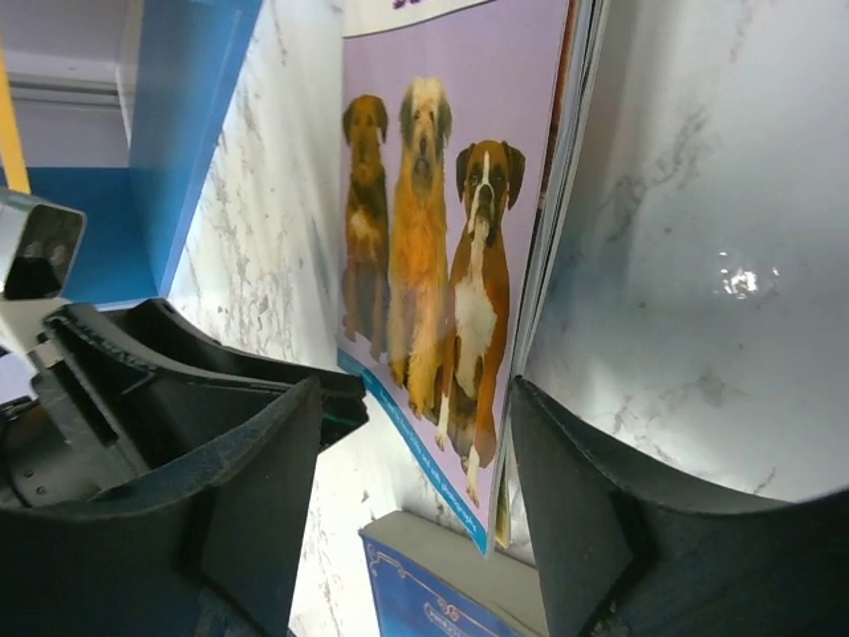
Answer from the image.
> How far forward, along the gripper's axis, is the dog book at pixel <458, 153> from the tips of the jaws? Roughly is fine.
3 in.
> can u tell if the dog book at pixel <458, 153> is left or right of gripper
It's right for the dog book at pixel <458, 153>.
